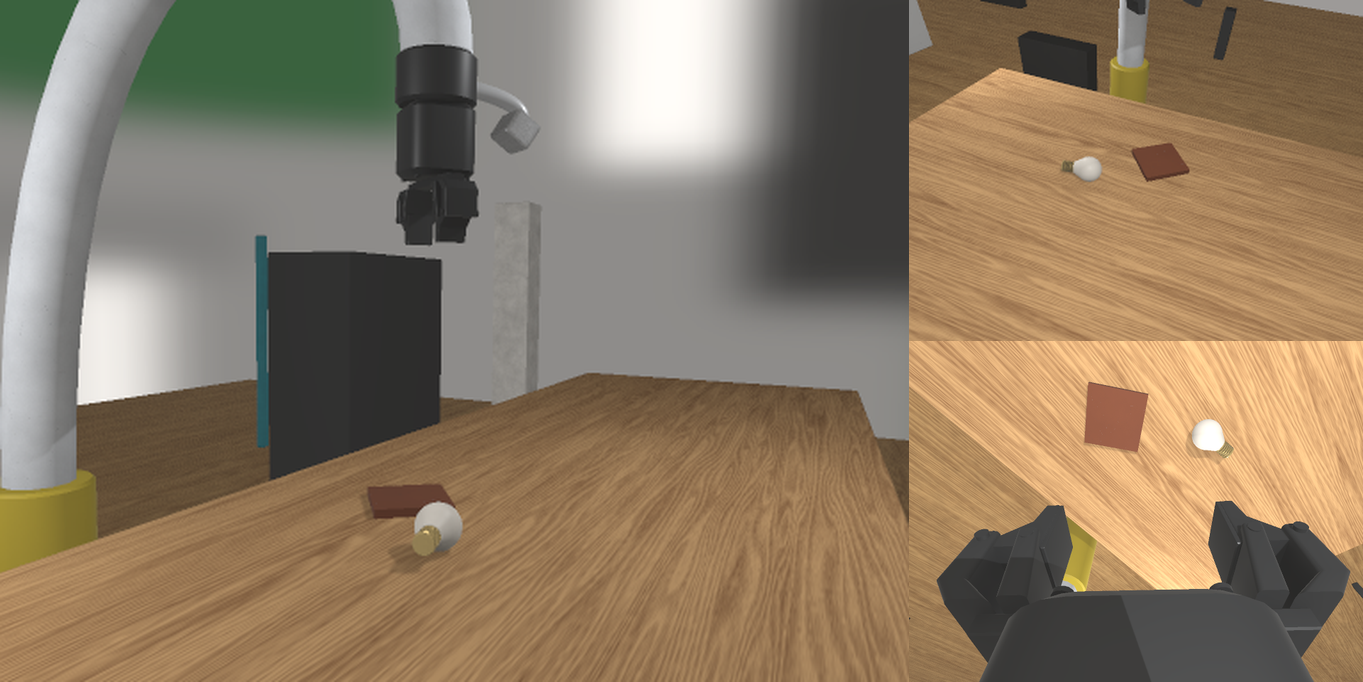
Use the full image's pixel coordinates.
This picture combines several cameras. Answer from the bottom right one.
Operator: what is distance of the tile seen at (1114, 416) to the camera
Use millimeters. Use a full sentence.
Robot: Measured from the camera, the tile seen at (1114, 416) is 296 mm away.
Operator: closest to cam between the surface at (947, 648) and the surface at (1276, 366)? Use a full sentence.
Robot: Comparing the surface at (947, 648) and the surface at (1276, 366), the smaller distance from the camera belongs to the surface at (1276, 366).
Operator: distance from camera to the bulb seen at (1211, 437)? Use millimeters. Use a full sentence.
Robot: The distance from the camera to the bulb seen at (1211, 437) is 281 mm.
